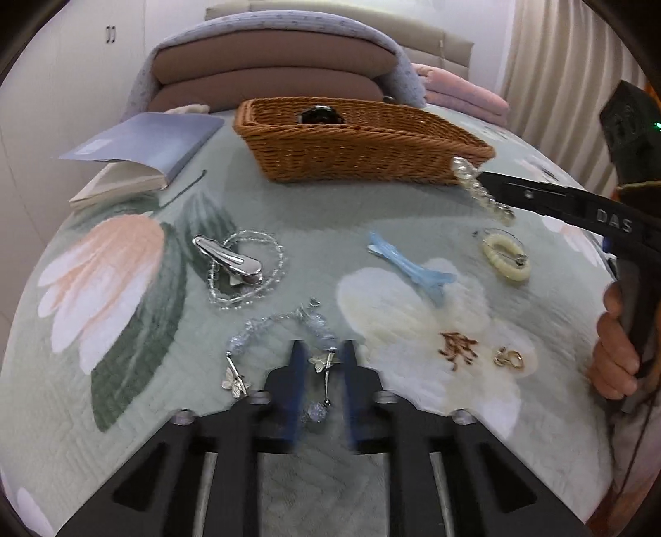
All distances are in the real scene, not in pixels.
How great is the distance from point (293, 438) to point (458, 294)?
5.66 inches

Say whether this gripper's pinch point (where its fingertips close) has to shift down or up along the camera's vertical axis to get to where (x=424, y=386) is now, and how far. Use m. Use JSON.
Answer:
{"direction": "down", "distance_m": 0.019}

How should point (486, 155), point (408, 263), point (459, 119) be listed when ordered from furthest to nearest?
point (459, 119)
point (486, 155)
point (408, 263)

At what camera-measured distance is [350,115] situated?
31.2cm

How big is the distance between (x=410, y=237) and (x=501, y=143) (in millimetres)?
797

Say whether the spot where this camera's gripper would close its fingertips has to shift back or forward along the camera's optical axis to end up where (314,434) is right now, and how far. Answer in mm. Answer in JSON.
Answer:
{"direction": "back", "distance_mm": 31}

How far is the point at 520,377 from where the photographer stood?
0.12m

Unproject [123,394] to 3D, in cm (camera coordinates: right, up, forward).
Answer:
(-10.9, -6.0, 9.6)

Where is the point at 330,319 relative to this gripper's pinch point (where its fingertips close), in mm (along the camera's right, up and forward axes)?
(3, 15, 9)

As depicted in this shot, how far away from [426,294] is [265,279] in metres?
0.10

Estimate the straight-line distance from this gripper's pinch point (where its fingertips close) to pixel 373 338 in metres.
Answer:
0.03

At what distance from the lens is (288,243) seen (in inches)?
6.95

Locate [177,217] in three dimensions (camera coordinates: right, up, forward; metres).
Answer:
(-0.128, 0.057, 0.189)

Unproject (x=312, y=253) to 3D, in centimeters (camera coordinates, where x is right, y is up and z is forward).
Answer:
(-0.9, 2.0, 17.2)

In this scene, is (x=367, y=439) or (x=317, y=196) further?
(x=317, y=196)

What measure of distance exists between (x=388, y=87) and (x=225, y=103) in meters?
0.48

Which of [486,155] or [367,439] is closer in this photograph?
[367,439]

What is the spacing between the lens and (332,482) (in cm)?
8.5

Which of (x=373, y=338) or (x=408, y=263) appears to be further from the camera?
(x=408, y=263)

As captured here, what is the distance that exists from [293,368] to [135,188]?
0.903ft

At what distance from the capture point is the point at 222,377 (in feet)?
0.37

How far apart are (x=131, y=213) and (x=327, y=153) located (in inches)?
7.89

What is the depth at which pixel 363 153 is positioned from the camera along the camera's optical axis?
20.9 cm

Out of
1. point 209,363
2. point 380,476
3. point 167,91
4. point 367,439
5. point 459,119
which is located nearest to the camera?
point 367,439

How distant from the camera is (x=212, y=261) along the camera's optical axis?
159 mm

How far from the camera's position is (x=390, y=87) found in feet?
1.93

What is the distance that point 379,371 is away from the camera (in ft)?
0.40
